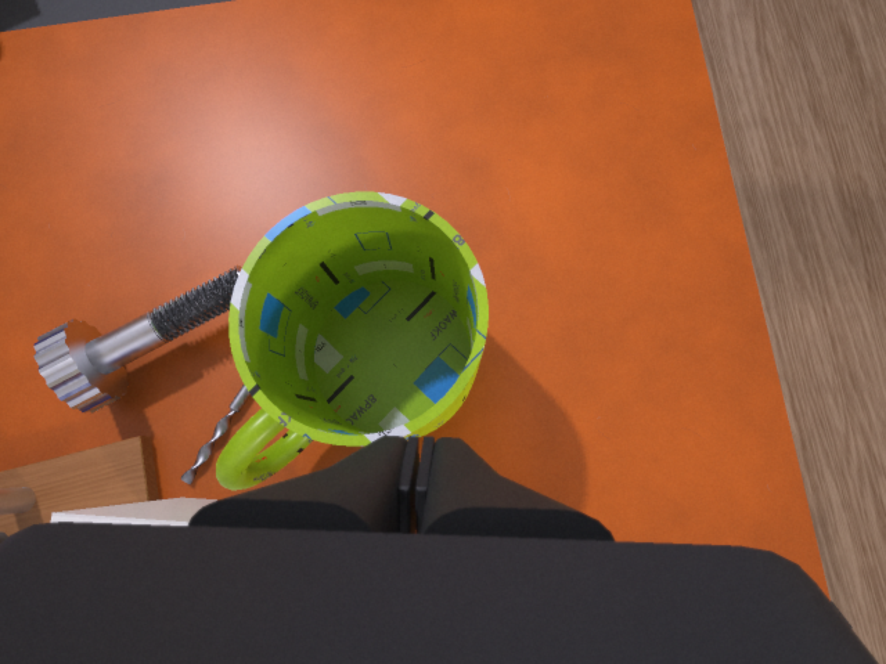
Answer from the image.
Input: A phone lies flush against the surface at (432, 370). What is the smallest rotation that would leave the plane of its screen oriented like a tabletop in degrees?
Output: 0
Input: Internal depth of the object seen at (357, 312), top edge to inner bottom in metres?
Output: 0.076
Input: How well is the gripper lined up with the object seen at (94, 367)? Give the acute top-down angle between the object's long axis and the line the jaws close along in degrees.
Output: 30
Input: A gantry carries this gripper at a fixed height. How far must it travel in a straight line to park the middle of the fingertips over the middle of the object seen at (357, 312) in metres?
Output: 0.054
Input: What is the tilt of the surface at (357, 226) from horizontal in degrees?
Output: 88
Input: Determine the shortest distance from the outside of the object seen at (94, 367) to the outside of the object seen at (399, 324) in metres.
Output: 0.023
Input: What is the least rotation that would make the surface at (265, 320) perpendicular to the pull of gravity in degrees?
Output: 88
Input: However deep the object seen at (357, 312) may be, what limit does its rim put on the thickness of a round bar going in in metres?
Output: 0.077
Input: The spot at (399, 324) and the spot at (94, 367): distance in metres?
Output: 0.127
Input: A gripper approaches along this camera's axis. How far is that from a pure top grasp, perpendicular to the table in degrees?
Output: 13
